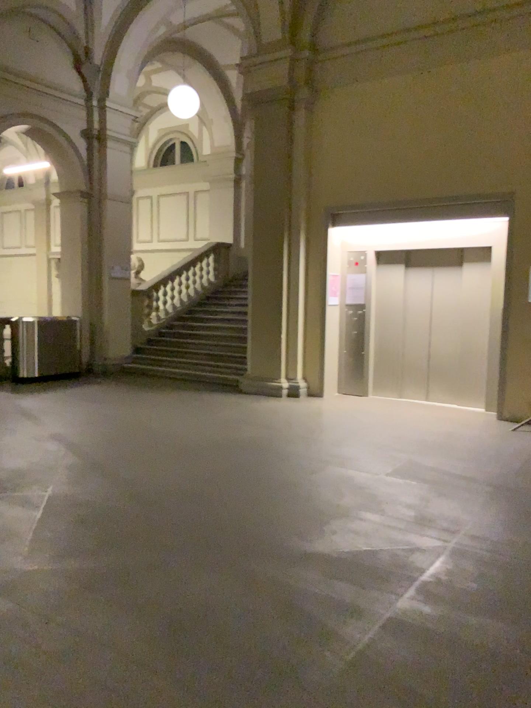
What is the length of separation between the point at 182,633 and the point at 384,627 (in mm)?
848

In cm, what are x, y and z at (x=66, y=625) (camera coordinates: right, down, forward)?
(-83, 116, 246)

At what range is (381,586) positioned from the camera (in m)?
2.86

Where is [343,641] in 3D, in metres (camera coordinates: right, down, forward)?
(0.32, 1.20, 2.39)

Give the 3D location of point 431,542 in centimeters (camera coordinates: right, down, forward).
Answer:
(96, 112, 339)

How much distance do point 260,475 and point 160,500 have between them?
906 mm

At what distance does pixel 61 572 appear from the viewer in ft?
9.59

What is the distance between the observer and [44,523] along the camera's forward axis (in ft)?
11.6

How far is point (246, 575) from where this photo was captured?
293cm

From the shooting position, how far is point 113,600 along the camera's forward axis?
2.66 m

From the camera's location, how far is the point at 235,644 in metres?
2.35

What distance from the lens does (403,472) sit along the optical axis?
4.70 metres

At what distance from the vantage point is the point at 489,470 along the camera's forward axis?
4746mm

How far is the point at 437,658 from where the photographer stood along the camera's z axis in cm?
230

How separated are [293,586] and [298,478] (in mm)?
1705
